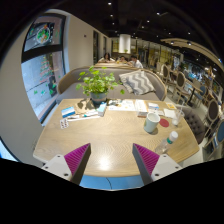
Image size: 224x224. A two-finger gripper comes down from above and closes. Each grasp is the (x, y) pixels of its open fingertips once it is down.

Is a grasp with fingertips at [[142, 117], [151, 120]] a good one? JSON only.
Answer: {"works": true}

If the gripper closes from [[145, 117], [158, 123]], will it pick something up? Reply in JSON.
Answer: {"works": true}

